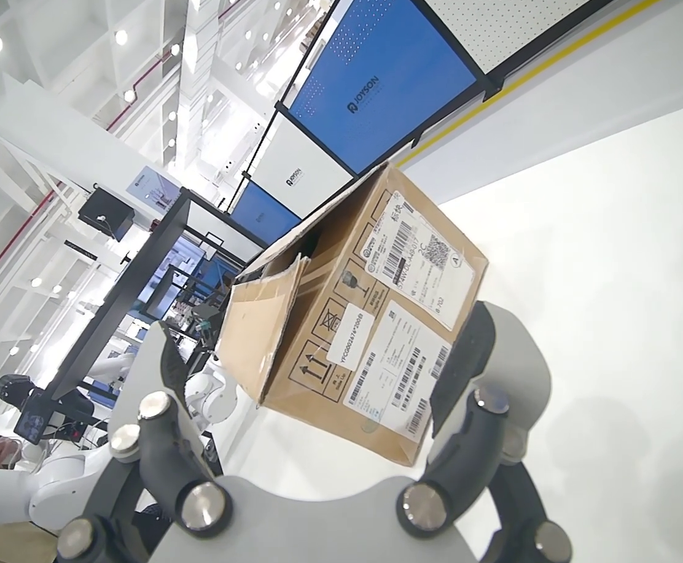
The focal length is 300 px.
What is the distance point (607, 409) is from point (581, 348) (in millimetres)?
46

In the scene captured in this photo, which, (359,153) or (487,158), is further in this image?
(359,153)

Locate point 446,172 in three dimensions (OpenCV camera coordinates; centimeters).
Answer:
(69.1, -70.2, 200.6)

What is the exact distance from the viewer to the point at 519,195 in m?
0.351

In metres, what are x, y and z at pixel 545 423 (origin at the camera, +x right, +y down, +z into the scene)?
(0.146, 0.104, 0.209)

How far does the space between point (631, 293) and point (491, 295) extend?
116 millimetres

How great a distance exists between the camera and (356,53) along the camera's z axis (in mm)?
2204

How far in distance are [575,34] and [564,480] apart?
8.071 ft

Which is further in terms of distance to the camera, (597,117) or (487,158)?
(487,158)

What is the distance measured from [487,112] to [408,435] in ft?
7.658

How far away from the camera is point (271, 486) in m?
0.432

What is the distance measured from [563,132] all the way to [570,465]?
1633mm

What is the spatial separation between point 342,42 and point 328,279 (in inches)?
102.70

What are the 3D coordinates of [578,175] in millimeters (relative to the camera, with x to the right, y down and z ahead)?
(236, -105, 297)

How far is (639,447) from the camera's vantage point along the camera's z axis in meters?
0.162

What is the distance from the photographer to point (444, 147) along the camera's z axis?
223.2cm

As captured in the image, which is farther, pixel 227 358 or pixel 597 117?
pixel 597 117

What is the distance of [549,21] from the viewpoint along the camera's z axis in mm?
1646

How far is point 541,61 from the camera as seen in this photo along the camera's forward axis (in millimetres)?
1792

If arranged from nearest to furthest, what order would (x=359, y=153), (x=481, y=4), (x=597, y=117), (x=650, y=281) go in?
(x=650, y=281) < (x=597, y=117) < (x=481, y=4) < (x=359, y=153)

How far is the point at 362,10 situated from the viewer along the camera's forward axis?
1938 millimetres

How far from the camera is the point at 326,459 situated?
1.219 ft

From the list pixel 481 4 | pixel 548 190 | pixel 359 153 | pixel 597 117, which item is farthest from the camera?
pixel 359 153
